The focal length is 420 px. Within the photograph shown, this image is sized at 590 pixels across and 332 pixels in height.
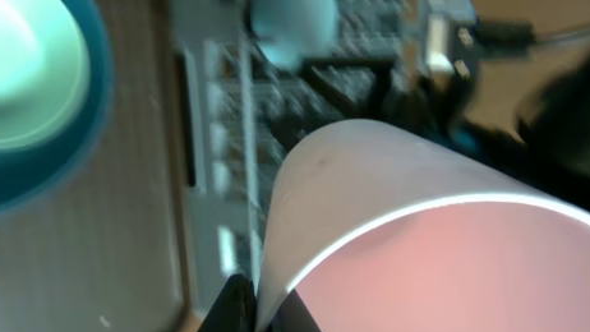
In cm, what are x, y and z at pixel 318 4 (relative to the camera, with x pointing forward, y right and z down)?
(46.9, 2.6, -18.4)

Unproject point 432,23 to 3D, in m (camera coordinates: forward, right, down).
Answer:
(0.246, 0.079, -0.083)

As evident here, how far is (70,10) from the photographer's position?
0.29 m

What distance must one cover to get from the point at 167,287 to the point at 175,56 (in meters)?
0.25

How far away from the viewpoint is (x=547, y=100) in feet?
0.90

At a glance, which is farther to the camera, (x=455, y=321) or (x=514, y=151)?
(x=514, y=151)

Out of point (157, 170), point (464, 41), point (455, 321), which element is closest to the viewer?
point (455, 321)

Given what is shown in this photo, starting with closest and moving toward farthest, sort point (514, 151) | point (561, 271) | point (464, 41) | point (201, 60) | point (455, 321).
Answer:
1. point (561, 271)
2. point (455, 321)
3. point (464, 41)
4. point (514, 151)
5. point (201, 60)

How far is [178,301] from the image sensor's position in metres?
0.47

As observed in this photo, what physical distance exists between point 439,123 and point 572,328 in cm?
16.7

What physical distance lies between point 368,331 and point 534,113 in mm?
208

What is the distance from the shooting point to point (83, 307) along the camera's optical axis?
0.37 meters

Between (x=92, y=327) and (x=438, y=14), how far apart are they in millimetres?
392

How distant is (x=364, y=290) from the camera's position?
0.15m

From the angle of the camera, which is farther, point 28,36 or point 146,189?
point 146,189

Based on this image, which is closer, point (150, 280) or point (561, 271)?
point (561, 271)

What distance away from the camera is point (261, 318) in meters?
0.07

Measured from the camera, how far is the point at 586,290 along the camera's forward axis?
116 millimetres

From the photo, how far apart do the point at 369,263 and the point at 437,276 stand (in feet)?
0.07

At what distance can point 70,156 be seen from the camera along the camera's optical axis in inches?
11.83

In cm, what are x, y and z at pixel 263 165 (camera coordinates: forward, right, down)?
(41.9, -3.3, -0.1)

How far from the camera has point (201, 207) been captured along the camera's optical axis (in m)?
0.44

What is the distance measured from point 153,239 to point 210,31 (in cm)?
22.2
